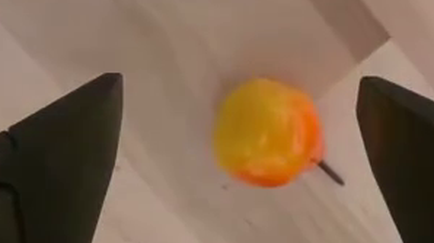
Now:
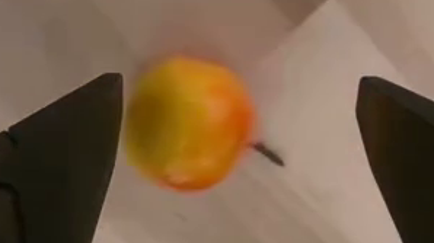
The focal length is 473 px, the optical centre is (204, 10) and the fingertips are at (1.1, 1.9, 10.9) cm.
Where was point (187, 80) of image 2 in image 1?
[266, 95]
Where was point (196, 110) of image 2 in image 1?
[274, 118]
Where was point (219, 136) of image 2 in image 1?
[292, 141]
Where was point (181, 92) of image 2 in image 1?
[263, 104]
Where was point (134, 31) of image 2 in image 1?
[225, 54]
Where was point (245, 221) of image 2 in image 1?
[303, 232]
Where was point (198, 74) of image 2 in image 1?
[276, 92]
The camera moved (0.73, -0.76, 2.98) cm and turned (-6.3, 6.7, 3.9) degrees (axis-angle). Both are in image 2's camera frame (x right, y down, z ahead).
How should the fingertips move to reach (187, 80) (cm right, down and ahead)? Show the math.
Same point in image 1: (266, 95)
Lens distortion: small
With the camera's turn undone = (266, 95) rotated by (6.3, -6.7, -3.9) degrees = (214, 39)
Shift in y = 39 - 80 = -41 px
Pixels from centre = 39 - 10 = 29 px
Depth = (focal length · move down - pixels from centre · move ahead) / shift = (473 · (-0.76) - 29 · 2.98) / (-41) = (-359.48 - 86.42) / (-41) = -445.9 / (-41) = 10.9 cm
Right of the camera = (x - centre x) · depth / focal length = (187 - 204) · 10.9 / 473 = -0.4 cm
Down from the camera = (y - centre y) · depth / focal length = (80 - 10) · 10.9 / 473 = 1.6 cm
Offset = (right, down, depth) - fingertips = (-0.4, 1.6, 10.9) - (1.1, 1.9, 10.9) = (-1.5, -0.3, 0.0) cm
Would closing now pinch that exact spot? yes
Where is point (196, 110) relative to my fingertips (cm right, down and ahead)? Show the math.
Same point in image 1: (274, 118)
Lens distortion: small
With the camera's turn undone = (274, 118) rotated by (6.3, -6.7, -3.9) degrees = (223, 61)
Shift in y = 61 - 110 = -49 px
Pixels from centre = 61 - 10 = 51 px
Depth = (focal length · move down - pixels from centre · move ahead) / shift = (473 · (-0.76) - 51 · 2.98) / (-49) = (-359.48 - 151.98) / (-49) = -511.46 / (-49) = 10.4 cm
Right of the camera = (x - centre x) · depth / focal length = (196 - 204) · 10.4 / 473 = -0.2 cm
Down from the camera = (y - centre y) · depth / focal length = (110 - 10) · 10.4 / 473 = 2.2 cm
Offset = (right, down, depth) - fingertips = (-0.2, 2.2, 10.4) - (1.1, 1.9, 10.9) = (-1.3, 0.3, -0.5) cm
Would closing now pinch that exact spot? yes
